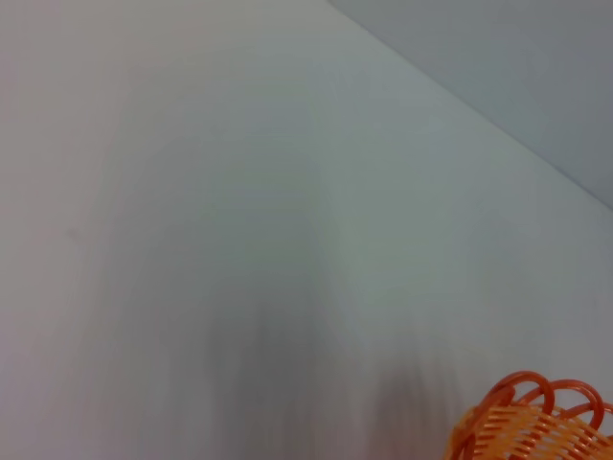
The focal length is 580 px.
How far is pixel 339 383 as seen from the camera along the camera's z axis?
0.24 meters

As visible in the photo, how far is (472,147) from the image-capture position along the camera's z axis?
437 millimetres

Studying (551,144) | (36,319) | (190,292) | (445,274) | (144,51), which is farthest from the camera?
(551,144)

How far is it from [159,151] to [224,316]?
70 mm

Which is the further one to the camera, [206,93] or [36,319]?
[206,93]

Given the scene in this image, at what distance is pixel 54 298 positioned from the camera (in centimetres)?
17.5

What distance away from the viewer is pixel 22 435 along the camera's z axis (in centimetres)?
15.4

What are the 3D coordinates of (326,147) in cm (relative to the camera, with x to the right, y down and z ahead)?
(1.4, -4.5, 30.8)

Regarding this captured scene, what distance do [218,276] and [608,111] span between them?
0.39m

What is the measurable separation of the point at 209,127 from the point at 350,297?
9.9cm

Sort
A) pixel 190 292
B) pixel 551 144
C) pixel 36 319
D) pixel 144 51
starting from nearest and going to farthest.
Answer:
pixel 36 319 → pixel 190 292 → pixel 144 51 → pixel 551 144

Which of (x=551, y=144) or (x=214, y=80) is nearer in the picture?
(x=214, y=80)

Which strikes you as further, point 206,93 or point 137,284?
point 206,93

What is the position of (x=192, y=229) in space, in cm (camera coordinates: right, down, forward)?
(-4.1, -0.1, 22.2)

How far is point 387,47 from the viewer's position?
0.42 metres

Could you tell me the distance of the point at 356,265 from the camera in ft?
0.92

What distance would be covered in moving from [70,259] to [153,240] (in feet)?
0.10

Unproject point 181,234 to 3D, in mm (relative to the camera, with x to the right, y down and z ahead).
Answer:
(-44, 1, 218)

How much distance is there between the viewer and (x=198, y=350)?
0.20m

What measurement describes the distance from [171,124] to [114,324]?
0.09m

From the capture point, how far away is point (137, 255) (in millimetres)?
201

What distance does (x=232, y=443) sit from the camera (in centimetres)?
19.4

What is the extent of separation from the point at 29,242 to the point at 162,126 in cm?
7.8
